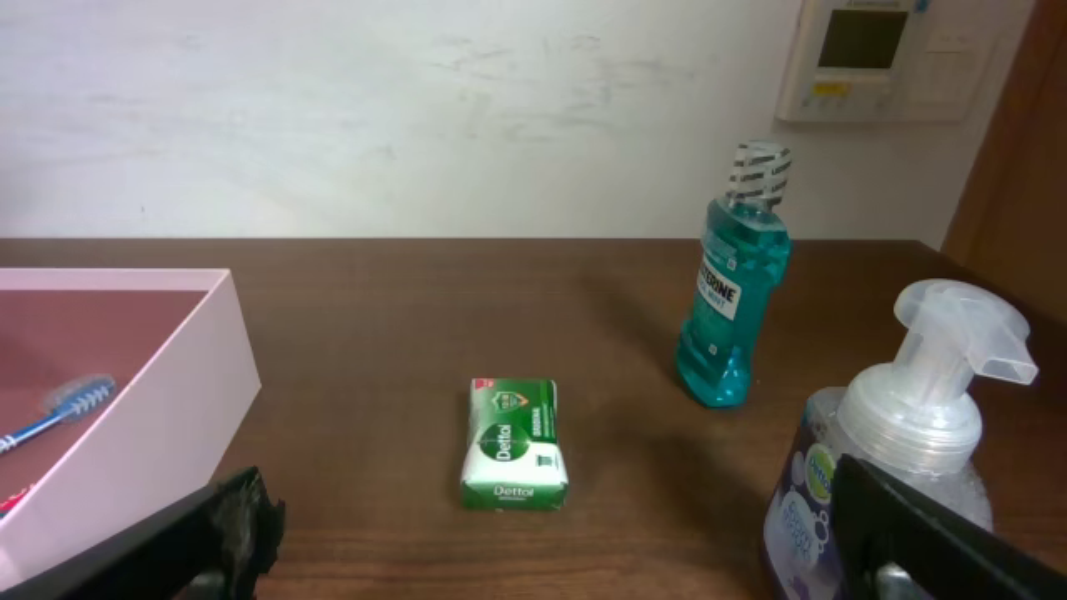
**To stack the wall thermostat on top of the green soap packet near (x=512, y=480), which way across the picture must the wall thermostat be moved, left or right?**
Left.

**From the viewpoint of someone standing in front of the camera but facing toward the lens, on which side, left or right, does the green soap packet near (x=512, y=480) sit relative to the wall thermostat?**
Right.

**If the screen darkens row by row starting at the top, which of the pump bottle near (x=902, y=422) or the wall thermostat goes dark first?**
The wall thermostat.

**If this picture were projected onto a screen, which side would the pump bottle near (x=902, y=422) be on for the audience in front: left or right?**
Right.

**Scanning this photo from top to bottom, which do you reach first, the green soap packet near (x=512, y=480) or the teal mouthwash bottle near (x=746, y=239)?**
The teal mouthwash bottle.

